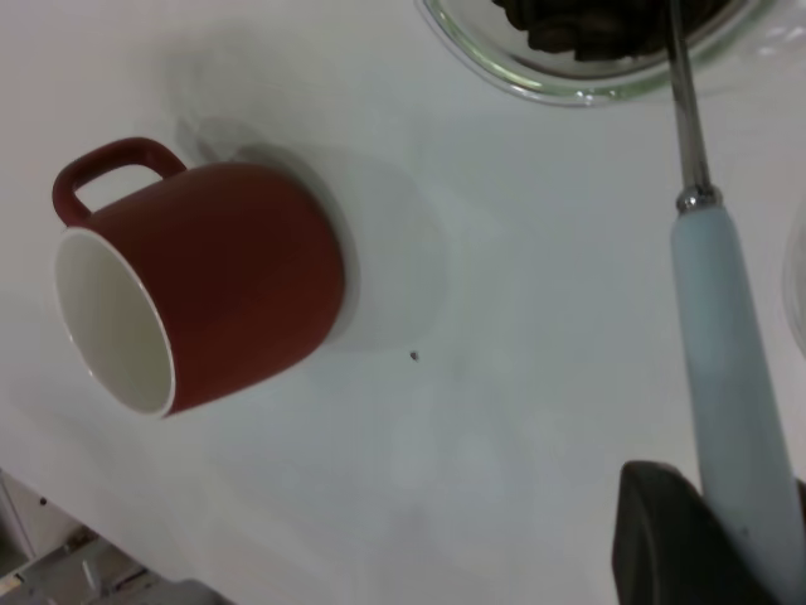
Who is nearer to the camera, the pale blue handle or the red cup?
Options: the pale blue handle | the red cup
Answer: the pale blue handle
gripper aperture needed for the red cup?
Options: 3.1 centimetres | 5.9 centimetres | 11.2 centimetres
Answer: 11.2 centimetres
